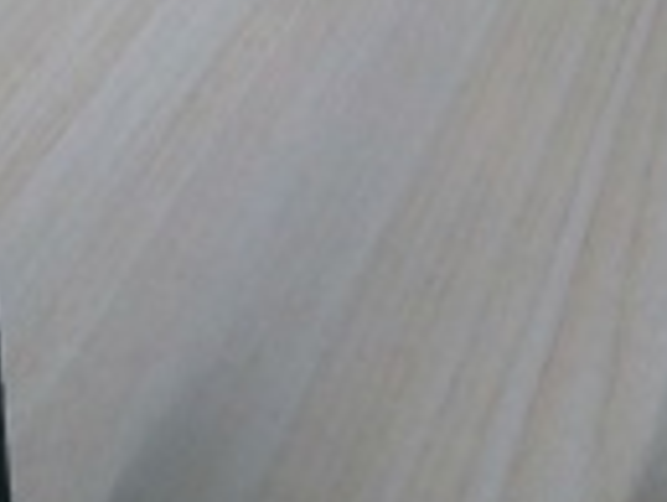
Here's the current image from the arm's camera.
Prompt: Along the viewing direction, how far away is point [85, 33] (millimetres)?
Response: approx. 147mm

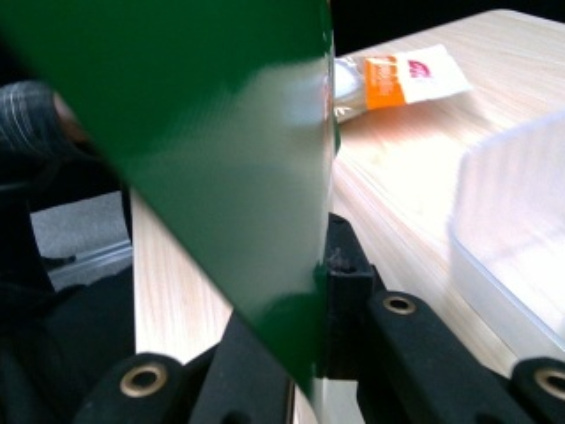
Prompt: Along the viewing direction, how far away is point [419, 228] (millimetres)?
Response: approx. 296mm

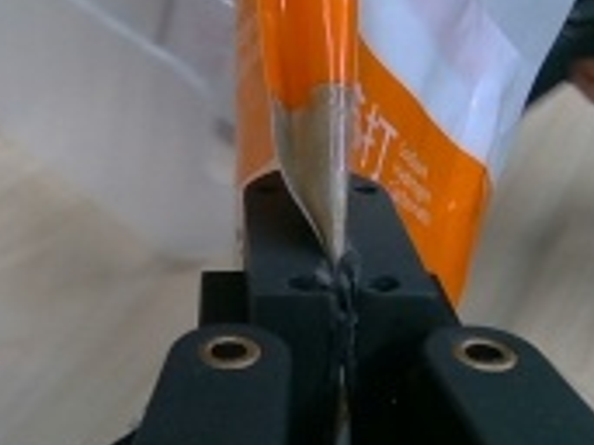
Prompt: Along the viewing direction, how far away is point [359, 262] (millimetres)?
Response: approx. 89mm

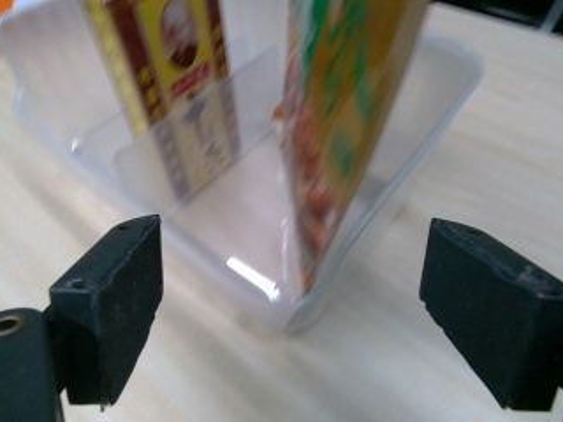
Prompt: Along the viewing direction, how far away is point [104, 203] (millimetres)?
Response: approx. 239mm

